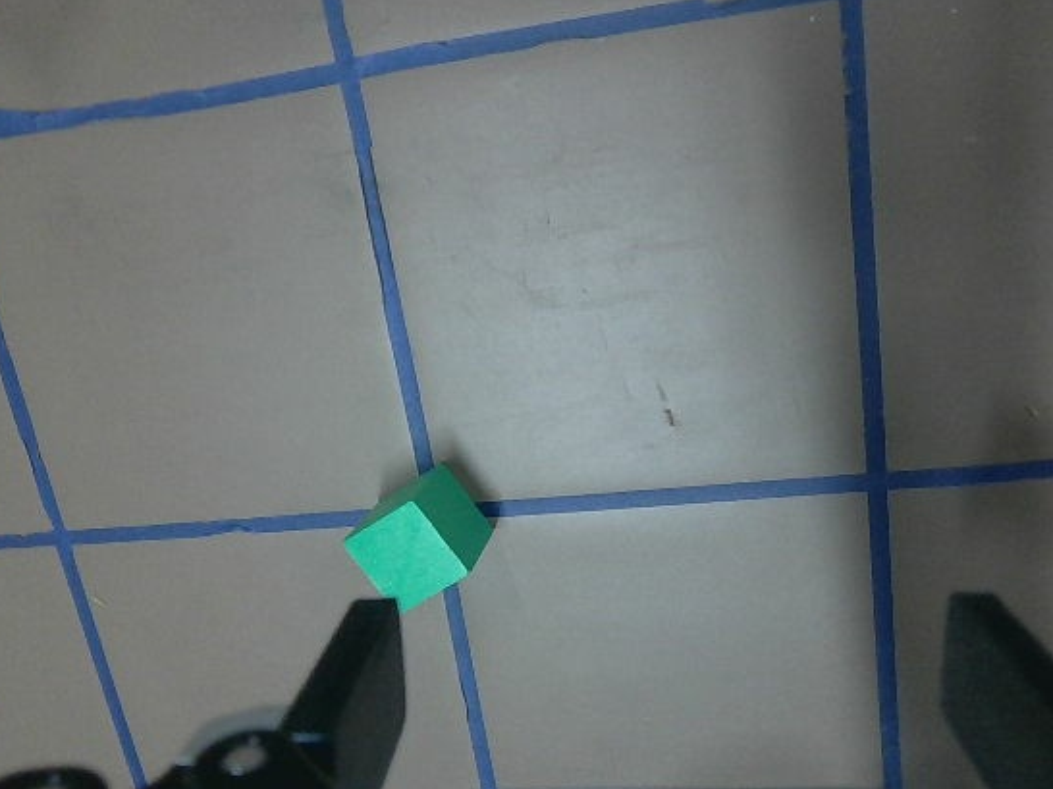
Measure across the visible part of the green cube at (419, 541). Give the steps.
True span ~ 6.7 cm
Edge pixels: (370, 580), (472, 500)
Apparent span = sqrt((472 - 370)**2 + (580 - 500)**2) = 130 px
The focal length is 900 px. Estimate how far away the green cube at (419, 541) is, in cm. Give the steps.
Distance from the camera = focal length * true span / apparent span = 900 * 6.7 / 130 = 46.4 cm
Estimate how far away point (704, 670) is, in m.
0.510
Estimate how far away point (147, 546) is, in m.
0.539
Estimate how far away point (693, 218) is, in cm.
43.6
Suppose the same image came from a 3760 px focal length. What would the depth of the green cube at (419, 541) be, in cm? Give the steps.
Distance from the camera = focal length * true span / apparent span = 3760 * 6.7 / 130 = 193.8 cm
